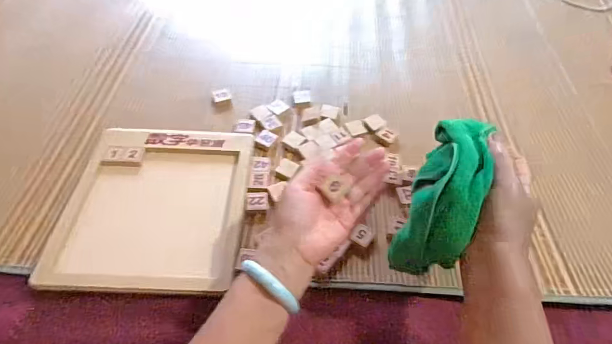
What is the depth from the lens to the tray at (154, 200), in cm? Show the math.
Opposite edges: (48, 237), (240, 235)
Actual size across the line of sight ≈ 25.8 cm
Apparent size = sqrt((240 - 48)^2 + (237 - 235)^2) = 192 px
Focal length ≈ 380 px
Depth = focal length * actual size / apparent size = 380 * 25.8 / 192 = 51.1 cm
